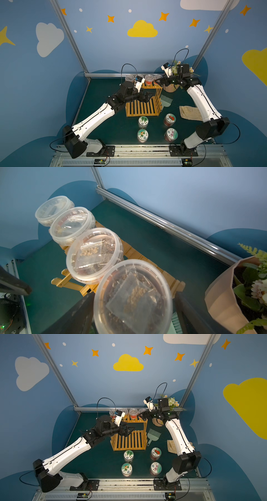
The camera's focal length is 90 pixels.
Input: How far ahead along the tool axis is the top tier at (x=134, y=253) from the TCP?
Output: 0.094 m
